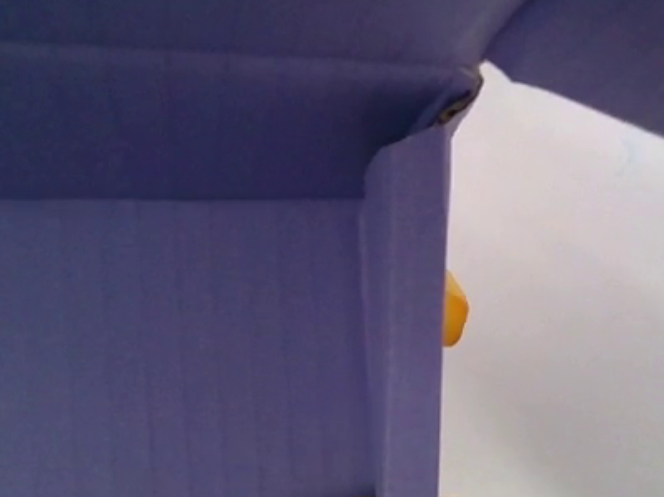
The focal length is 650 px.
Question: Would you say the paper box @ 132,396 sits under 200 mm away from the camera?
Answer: yes

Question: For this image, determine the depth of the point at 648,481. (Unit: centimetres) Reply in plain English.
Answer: Measured from the camera, the point at 648,481 is 31 cm away.

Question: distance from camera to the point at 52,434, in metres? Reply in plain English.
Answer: In this image, the depth of the point at 52,434 is roughly 0.11 m.

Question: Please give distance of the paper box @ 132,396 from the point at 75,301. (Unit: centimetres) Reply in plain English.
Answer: Going straight from the paper box @ 132,396 to the point at 75,301 covers 2 cm.

